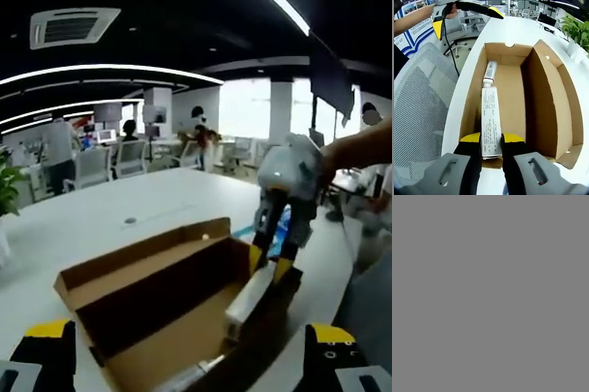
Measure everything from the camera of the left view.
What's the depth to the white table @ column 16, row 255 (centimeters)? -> 41.3 centimeters.
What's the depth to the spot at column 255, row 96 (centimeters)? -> 460.2 centimeters.
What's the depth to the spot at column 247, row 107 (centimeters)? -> 483.9 centimeters.
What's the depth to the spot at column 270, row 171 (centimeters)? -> 22.6 centimeters.
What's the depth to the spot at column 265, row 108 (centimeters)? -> 454.2 centimeters.
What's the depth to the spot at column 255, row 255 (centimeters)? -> 27.8 centimeters.
